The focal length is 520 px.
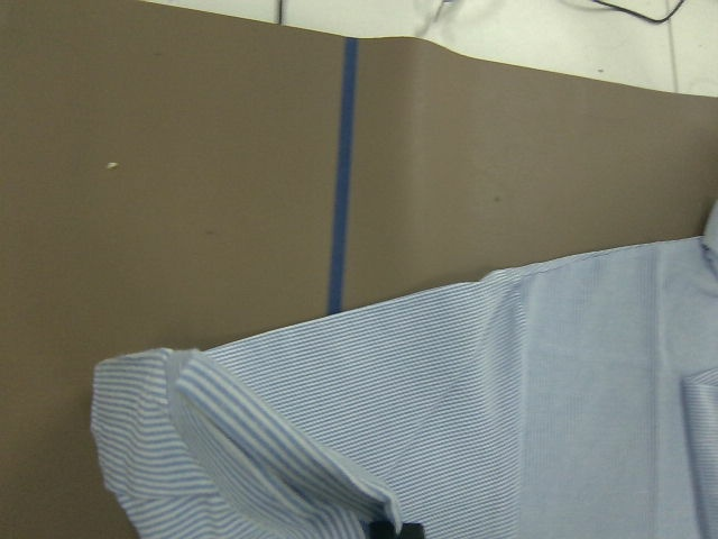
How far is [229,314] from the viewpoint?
33.1 cm

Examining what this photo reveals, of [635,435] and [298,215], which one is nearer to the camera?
[298,215]

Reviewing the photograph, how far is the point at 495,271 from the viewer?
380 mm

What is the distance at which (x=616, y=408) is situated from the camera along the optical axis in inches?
14.92

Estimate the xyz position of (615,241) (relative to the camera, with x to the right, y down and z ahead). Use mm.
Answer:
(201, -24, 410)

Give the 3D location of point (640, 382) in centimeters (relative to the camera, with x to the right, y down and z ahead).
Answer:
(20.9, 8.2, 38.8)

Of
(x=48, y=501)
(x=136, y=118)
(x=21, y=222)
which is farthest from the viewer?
(x=136, y=118)

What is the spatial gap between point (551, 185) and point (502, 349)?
0.449ft

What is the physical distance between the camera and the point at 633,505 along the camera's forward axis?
1.201ft

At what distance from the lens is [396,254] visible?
365 mm

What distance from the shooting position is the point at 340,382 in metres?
0.34

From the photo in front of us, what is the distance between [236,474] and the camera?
0.21 meters

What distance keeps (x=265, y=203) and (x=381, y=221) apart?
8.1cm

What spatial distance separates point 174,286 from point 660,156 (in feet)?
1.31

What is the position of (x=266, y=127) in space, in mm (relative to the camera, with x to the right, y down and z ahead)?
(-64, -100, 361)

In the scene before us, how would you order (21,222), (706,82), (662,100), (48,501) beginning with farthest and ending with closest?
(706,82) > (662,100) > (21,222) > (48,501)

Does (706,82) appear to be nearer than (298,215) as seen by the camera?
No

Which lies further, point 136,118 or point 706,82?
point 706,82

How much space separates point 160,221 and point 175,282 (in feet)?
0.13

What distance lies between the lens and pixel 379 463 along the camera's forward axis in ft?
1.09

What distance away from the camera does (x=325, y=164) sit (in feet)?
1.20

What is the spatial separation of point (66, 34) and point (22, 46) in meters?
0.03

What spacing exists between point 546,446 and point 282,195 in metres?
0.25
